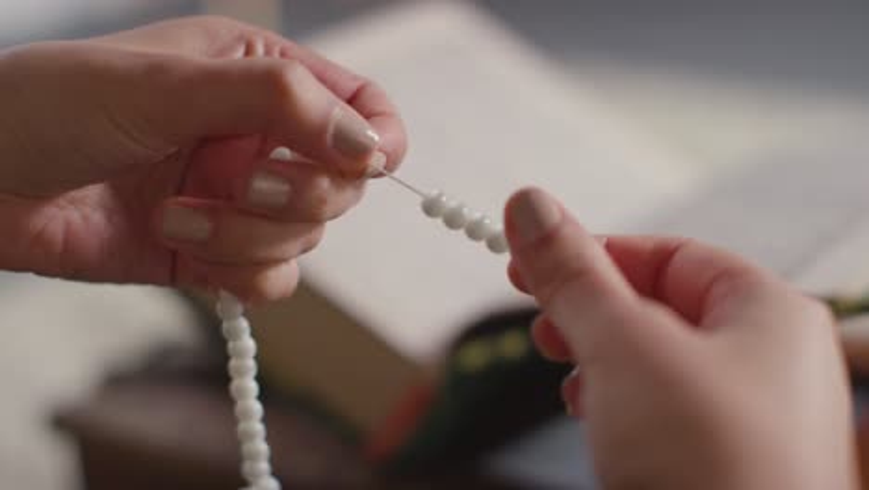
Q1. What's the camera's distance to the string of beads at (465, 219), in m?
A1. 0.481 metres.

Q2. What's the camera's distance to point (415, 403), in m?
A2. 0.656 metres.

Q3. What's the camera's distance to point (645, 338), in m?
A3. 0.392 metres.

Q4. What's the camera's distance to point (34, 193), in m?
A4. 0.530 metres.

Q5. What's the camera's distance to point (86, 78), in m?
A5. 0.485 metres.

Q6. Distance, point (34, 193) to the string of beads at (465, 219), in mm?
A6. 125 millimetres.

